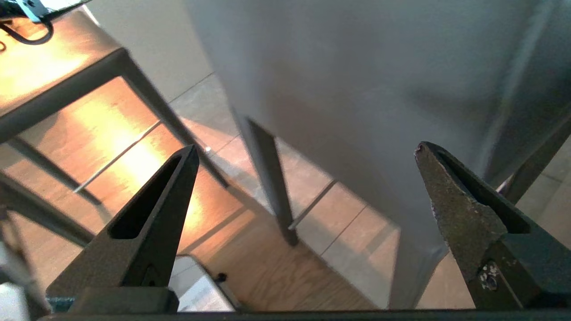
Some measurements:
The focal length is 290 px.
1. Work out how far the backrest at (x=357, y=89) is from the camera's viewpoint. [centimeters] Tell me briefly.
Measured from the camera, the backrest at (x=357, y=89) is 18.4cm away.
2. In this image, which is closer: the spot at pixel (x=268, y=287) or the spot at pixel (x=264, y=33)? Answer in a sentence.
Of the spot at pixel (x=264, y=33) and the spot at pixel (x=268, y=287), the one nearer the lens is the spot at pixel (x=264, y=33).
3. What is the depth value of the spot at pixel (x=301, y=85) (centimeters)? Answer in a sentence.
The estimated depth of the spot at pixel (x=301, y=85) from the camera is 23.5cm.
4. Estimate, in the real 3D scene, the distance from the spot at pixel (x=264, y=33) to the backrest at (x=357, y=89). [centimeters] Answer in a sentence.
The distance of the spot at pixel (x=264, y=33) from the backrest at (x=357, y=89) is about 9.6cm.
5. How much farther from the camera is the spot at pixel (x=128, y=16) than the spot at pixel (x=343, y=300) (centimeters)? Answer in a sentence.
With the spot at pixel (x=343, y=300) set to zero depth, the spot at pixel (x=128, y=16) sits at 44.5cm.
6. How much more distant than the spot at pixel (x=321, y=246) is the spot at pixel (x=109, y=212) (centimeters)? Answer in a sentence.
Measured from the camera, the spot at pixel (x=109, y=212) sits behind the spot at pixel (x=321, y=246) by 26.3cm.
